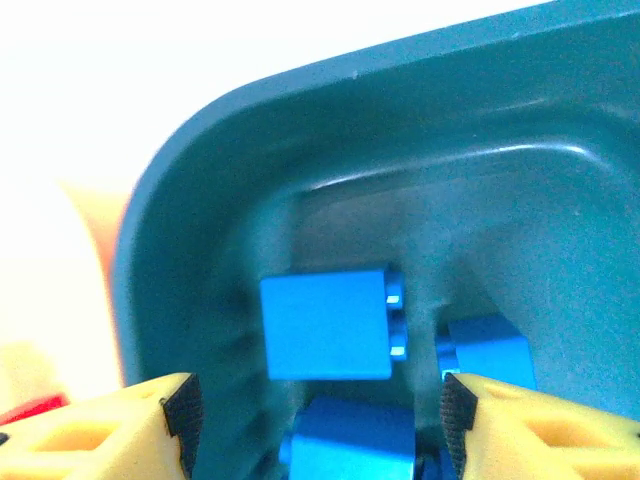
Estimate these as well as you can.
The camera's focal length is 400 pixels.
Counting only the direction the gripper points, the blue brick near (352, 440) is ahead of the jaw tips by 14mm.
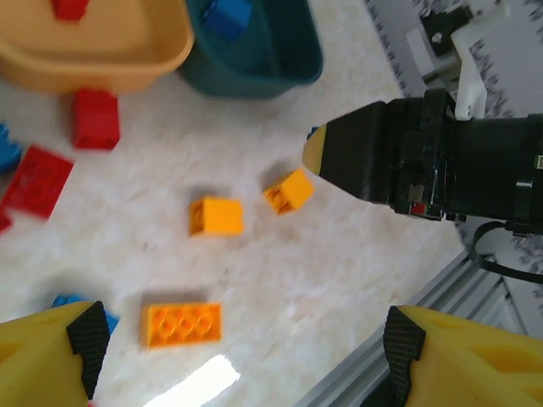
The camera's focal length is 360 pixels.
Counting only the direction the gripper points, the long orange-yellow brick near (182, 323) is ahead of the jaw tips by 147mm.
